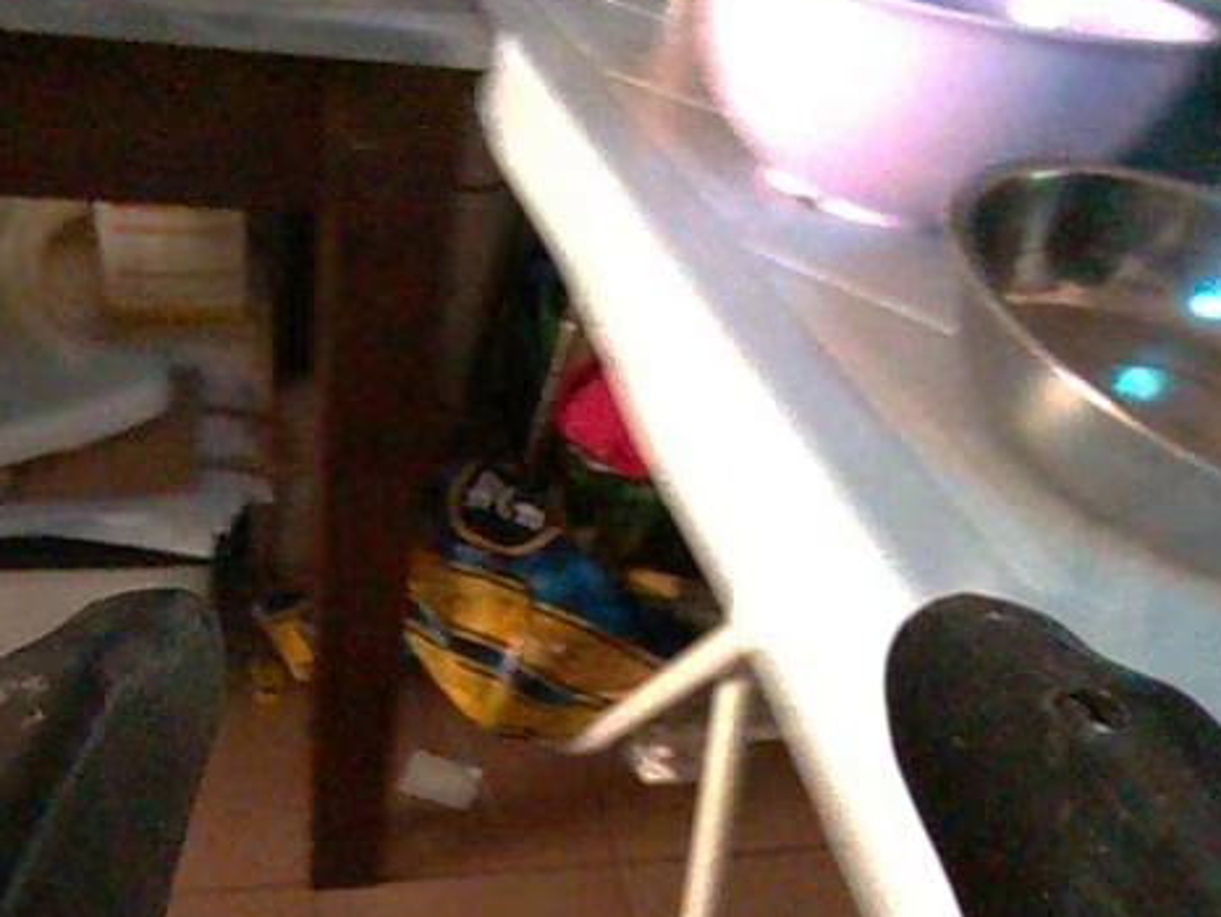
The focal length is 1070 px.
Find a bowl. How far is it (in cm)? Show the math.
Location: (876, 79)
Opposite edges: (713, 94), (1180, 94)
Span in the image = 1180 - 713 = 467 px
Actual span ≈ 12.1 cm
Distance = focal length · actual span / span in the image = 1070 · 12.1 / 467 = 27.7 cm
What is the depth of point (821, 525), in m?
0.209
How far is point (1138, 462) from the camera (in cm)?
19.8
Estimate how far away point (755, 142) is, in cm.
31.6
